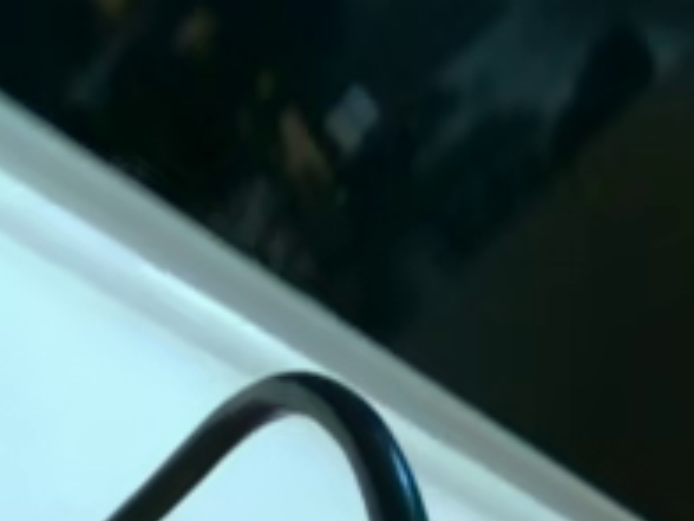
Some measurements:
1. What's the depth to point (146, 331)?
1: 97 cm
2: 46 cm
2
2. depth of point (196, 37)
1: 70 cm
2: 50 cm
2
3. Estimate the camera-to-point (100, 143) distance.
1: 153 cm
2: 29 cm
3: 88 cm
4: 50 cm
4
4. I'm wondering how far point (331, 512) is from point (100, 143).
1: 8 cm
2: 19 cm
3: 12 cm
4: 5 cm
2
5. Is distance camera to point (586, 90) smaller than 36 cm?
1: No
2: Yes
1
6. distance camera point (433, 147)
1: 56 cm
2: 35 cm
1
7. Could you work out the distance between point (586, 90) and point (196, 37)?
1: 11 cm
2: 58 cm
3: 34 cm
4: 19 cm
4
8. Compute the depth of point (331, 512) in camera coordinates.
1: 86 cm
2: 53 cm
2
